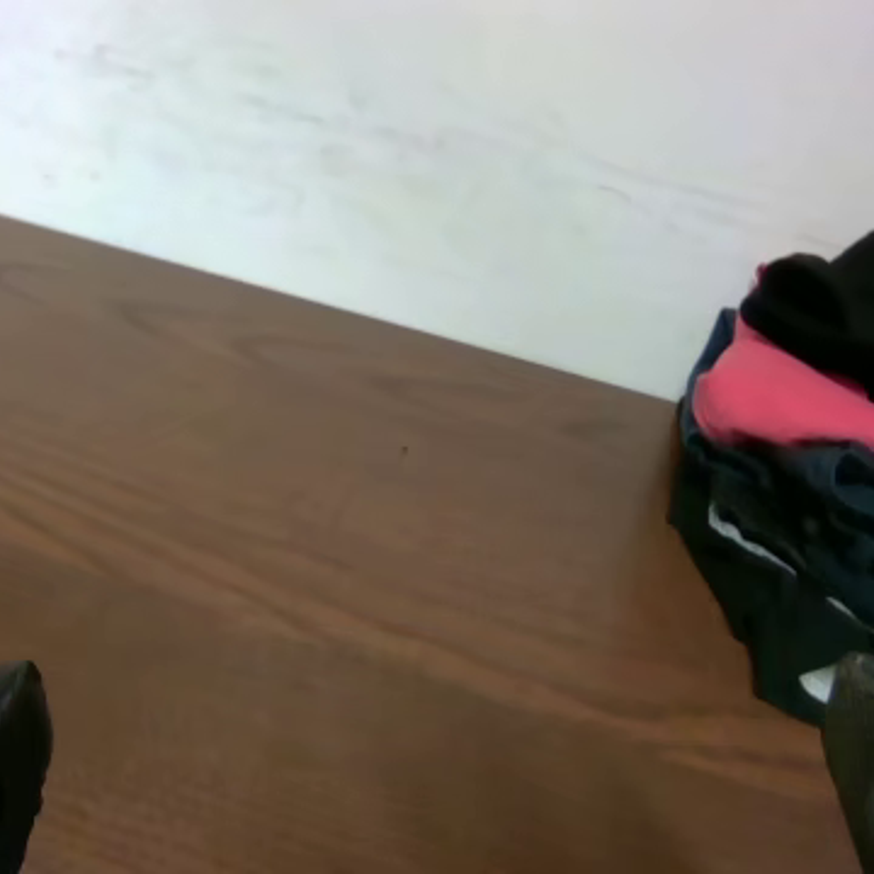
### Does the black fabric near (838, 311) sit on the left-hand side of the gripper in this picture? Format: JSON
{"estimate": false}

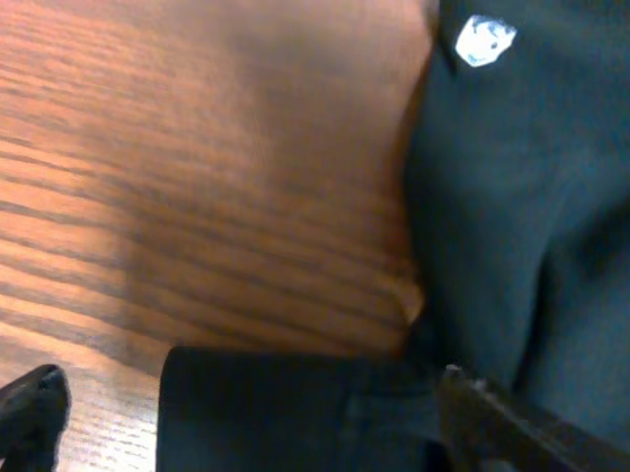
### Does the black fabric near (538, 176) sit on the left-hand side of the gripper in this picture? Format: JSON
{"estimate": false}

